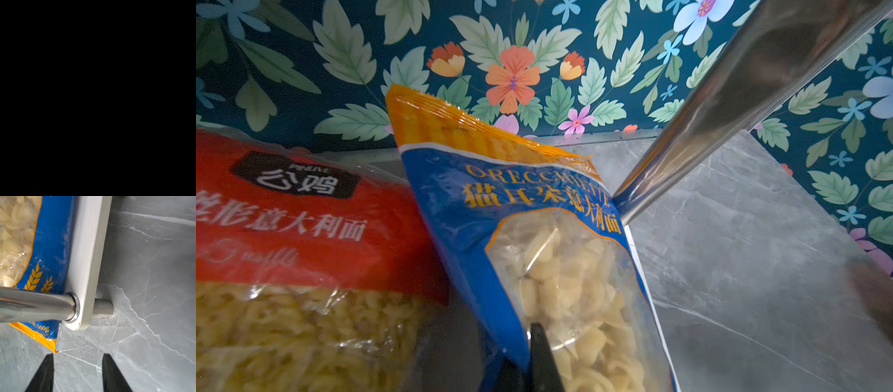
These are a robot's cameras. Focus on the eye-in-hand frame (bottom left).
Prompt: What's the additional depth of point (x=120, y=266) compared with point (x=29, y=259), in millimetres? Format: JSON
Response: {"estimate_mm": 61}

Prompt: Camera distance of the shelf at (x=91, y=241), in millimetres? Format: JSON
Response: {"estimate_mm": 146}

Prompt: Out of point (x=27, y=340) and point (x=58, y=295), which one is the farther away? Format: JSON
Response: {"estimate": "point (x=27, y=340)"}

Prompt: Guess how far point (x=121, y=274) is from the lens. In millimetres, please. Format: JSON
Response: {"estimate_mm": 199}

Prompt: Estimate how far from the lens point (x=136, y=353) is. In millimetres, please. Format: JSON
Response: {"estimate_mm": 182}

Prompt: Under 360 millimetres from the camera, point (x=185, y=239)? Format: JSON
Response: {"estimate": true}

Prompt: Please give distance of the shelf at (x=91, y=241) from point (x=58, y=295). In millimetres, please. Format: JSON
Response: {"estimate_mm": 61}

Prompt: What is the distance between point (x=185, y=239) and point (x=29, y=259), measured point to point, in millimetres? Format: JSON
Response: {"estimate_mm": 157}

